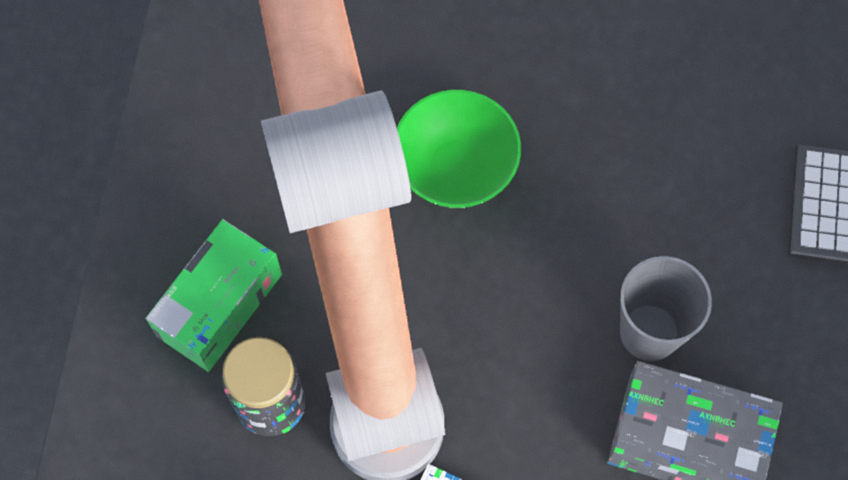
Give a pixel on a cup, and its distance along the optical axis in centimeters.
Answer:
(662, 307), 154.6 centimeters

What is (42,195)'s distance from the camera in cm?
261.4

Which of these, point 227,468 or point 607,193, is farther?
point 607,193

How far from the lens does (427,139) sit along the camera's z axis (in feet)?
5.291

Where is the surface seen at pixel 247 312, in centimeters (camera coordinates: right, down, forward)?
(-18.6, 7.6, 153.3)

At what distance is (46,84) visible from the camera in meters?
2.691

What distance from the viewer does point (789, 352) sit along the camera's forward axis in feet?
5.041

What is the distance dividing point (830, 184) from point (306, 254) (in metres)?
0.575

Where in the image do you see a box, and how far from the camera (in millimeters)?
(215,295), 1488 millimeters

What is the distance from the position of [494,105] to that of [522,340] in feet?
0.847

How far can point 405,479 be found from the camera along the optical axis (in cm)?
148.5

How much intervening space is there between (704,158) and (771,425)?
12.70 inches

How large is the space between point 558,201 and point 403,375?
0.355 meters

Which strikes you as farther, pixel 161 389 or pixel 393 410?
pixel 161 389

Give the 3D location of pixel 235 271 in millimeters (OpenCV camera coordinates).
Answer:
(-194, 32, 1497)

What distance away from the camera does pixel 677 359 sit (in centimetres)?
153.4

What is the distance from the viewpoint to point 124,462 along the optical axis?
149.7 centimetres

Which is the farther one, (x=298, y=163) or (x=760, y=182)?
(x=760, y=182)

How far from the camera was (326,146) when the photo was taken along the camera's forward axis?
1.080 m
